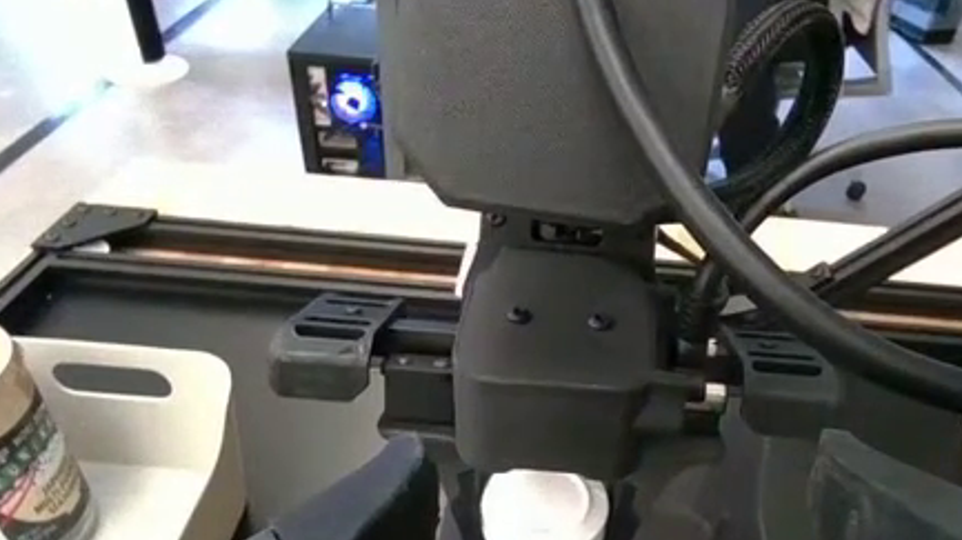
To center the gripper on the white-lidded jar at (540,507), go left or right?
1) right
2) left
2
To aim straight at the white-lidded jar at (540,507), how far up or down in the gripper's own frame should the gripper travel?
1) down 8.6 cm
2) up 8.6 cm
1
